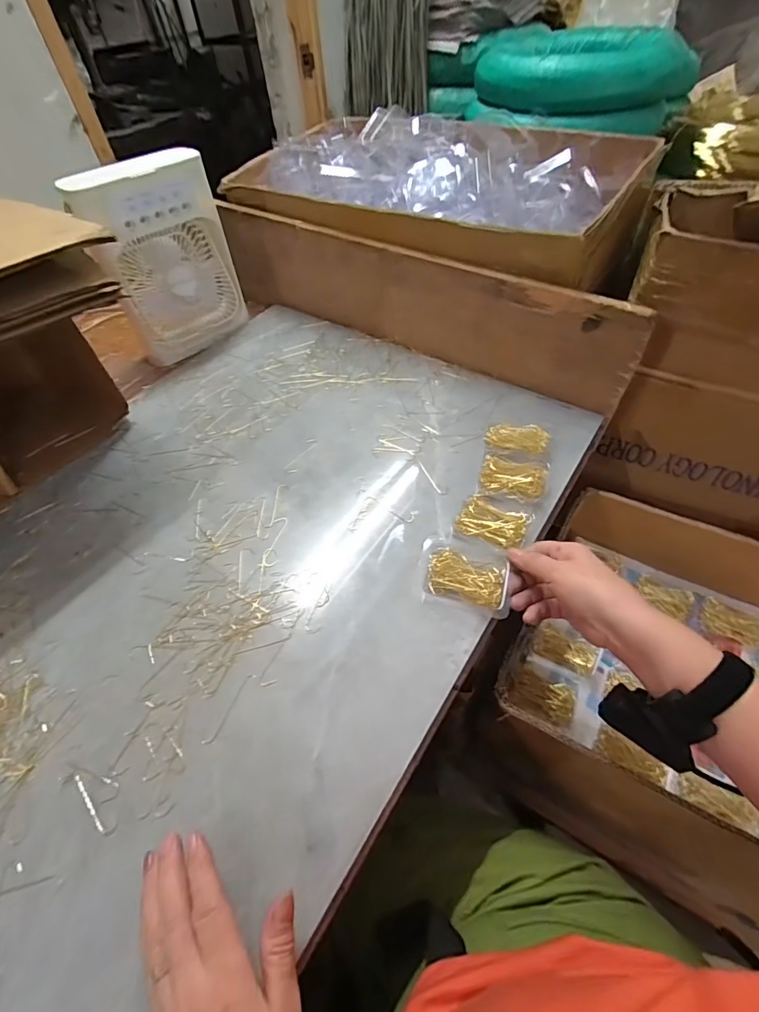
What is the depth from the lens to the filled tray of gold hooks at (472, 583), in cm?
44.6
